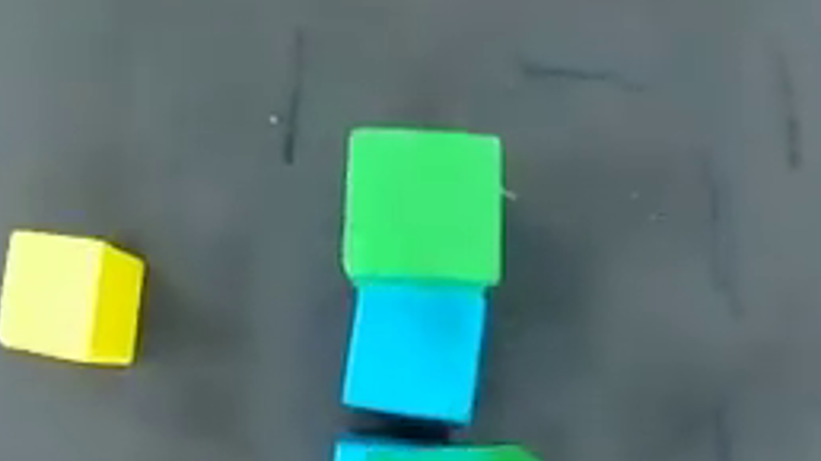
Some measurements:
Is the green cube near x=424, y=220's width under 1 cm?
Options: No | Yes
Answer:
No
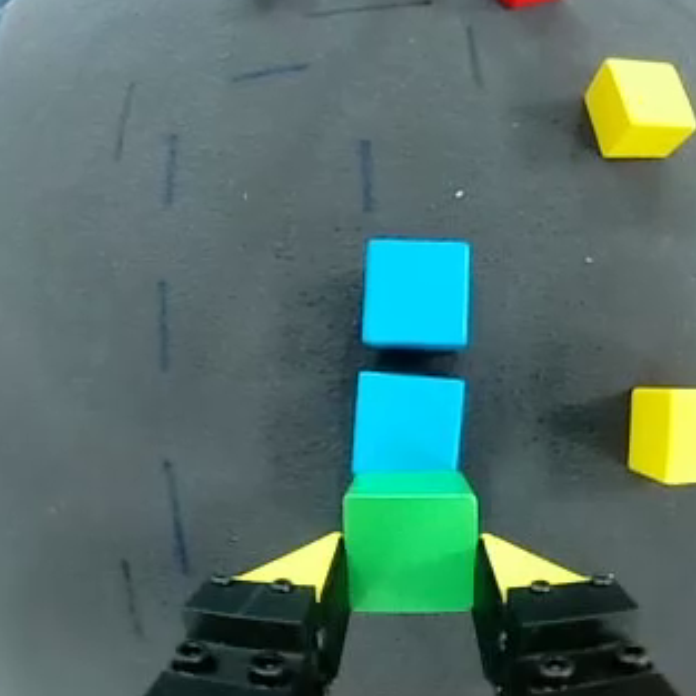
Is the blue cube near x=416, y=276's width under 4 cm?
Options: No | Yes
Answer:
Yes
